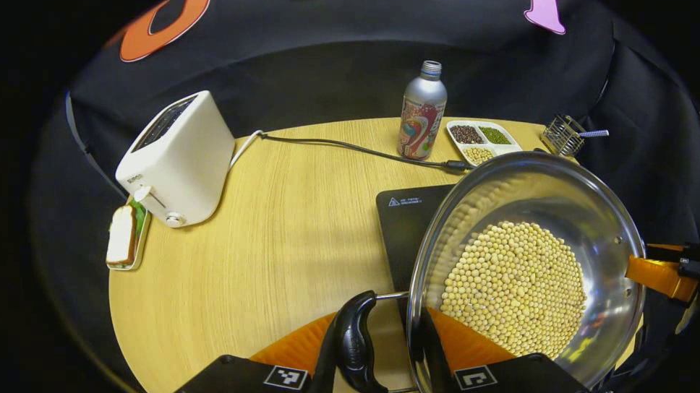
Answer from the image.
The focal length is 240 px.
[request] Compute the depth of the surface at (x=261, y=299) in camera coordinates.
[reply] 251 mm
[request] Compute the depth of the surface at (x=471, y=365) in camera coordinates.
[reply] 59 mm
[request] Compute the depth of the surface at (x=362, y=213) in camera coordinates.
[reply] 319 mm
[request] Compute the depth of the surface at (x=559, y=236) in camera coordinates.
[reply] 170 mm
[request] Compute the depth of the surface at (x=328, y=63) in camera coordinates.
[reply] 437 mm
[request] Compute the depth of the surface at (x=199, y=246) in camera coordinates.
[reply] 302 mm
[request] Please report the distance between the lens and the surface at (x=555, y=225).
[reply] 172 mm
